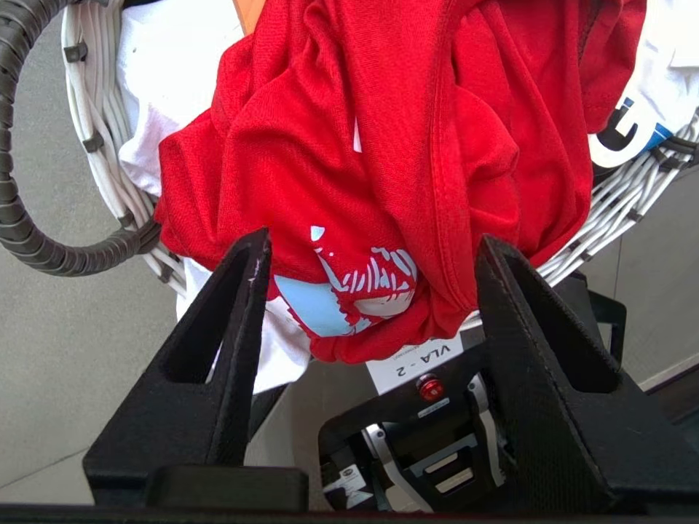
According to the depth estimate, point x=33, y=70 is 453mm from the camera.
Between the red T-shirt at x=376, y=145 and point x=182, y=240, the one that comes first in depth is the red T-shirt at x=376, y=145.
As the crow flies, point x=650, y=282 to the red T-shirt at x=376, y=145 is 919mm.
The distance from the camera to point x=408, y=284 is 202mm.
